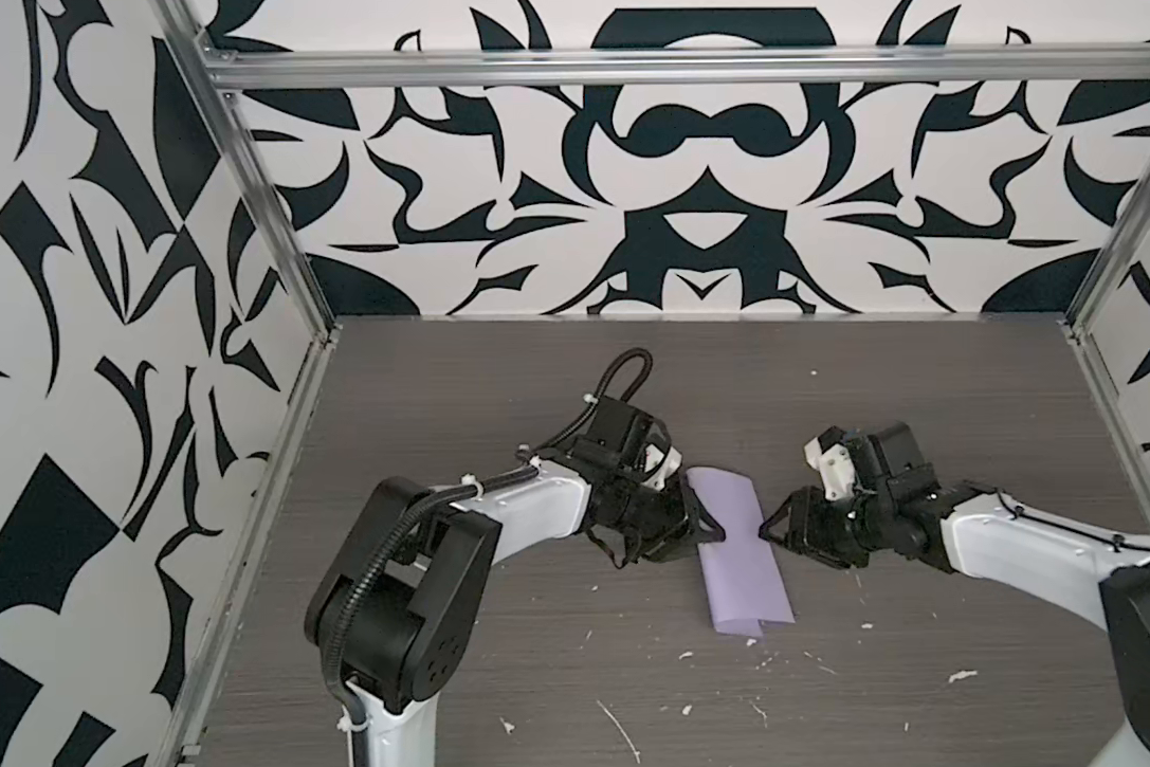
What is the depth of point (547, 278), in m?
1.235
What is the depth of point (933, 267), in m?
1.226
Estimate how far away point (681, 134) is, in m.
1.062
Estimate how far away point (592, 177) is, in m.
1.104
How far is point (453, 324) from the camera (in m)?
1.272
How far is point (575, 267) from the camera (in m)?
1.213
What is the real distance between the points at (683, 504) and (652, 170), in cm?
49.0
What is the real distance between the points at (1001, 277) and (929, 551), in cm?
68.8
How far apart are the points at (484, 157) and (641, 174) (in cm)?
21.2
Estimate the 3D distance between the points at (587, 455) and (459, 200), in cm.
51.6
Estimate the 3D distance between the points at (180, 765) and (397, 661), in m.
0.535
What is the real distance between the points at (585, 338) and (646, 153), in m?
0.330
